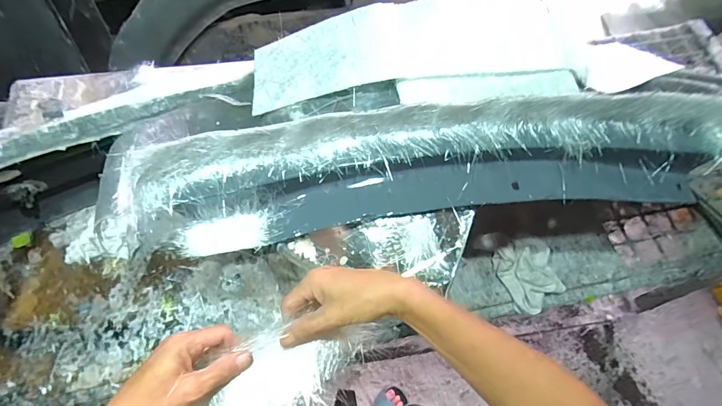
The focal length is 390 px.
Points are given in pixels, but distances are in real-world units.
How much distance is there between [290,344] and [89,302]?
488 millimetres

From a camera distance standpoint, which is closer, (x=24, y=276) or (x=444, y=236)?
(x=444, y=236)

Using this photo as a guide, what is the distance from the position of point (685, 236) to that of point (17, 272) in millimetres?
1231

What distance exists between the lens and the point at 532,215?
76.4 centimetres

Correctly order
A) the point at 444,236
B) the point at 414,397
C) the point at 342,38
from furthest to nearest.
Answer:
the point at 414,397
the point at 342,38
the point at 444,236

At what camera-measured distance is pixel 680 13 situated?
5.452 feet

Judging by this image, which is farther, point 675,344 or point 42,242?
point 675,344

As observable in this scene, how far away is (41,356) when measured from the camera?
0.648 meters

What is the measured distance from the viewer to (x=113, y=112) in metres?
0.700

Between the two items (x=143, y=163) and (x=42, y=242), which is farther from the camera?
(x=42, y=242)

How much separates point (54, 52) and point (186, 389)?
1.529m

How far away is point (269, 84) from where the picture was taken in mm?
616

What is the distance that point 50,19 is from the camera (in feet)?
4.142

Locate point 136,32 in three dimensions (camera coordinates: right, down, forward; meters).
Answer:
(-0.766, -0.585, 1.364)

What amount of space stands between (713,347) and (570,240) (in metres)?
1.146

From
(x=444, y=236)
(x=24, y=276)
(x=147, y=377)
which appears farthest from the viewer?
(x=24, y=276)

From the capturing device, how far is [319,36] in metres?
0.615

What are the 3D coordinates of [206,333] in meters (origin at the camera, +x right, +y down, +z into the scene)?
(-0.143, 0.121, 0.375)

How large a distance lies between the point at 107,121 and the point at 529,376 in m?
0.750

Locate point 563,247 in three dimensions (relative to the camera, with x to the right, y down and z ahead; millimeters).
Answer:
(392, 86, 747)

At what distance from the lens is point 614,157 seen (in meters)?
0.549

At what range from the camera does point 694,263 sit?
717 mm

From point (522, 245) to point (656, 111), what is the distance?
312 mm
